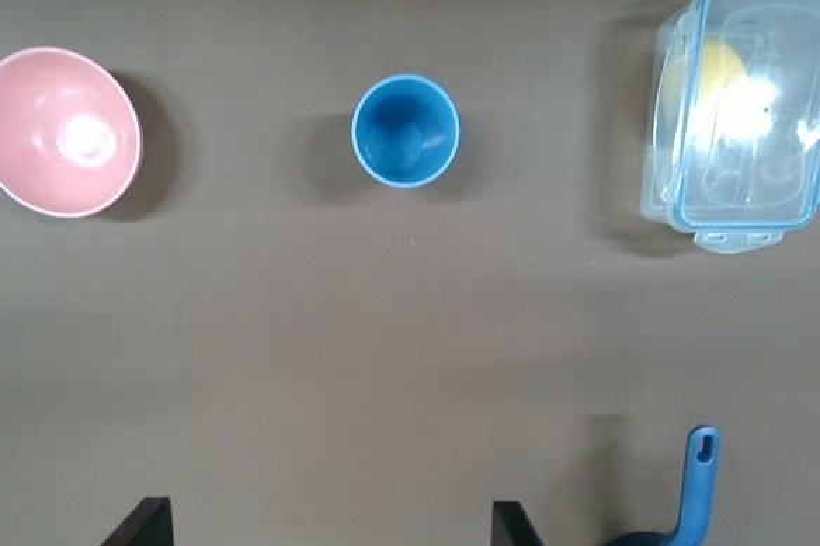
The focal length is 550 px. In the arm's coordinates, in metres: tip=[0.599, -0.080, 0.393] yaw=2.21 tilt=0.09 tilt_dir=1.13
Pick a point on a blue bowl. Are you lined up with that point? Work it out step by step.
Blue bowl: at (406, 129)
Going straight down, the gripper lands at: (342, 297)
Error right in the image ≈ 0.065 m
Error up in the image ≈ 0.162 m
Image right, in the arm's axes = (cos(yaw), sin(yaw)) = (cos(2.21), sin(2.21)) = (-0.597, 0.803)
Image up, in the arm's axes = (-sin(yaw), cos(yaw)) = (-0.803, -0.597)
Move = error right * image right + error up * image up = 0.065 * (-0.597, 0.803) + 0.162 * (-0.803, -0.597) = (-0.169, -0.045) m
New position = tip + move = (0.599, -0.080) + (-0.169, -0.045) = (0.430, -0.125) m
Length of the move = sqrt((-0.169)^2 + (-0.045)^2) = 0.175 m
Lined up (within 0.02 m)? 0.175 >= 0.02, so no
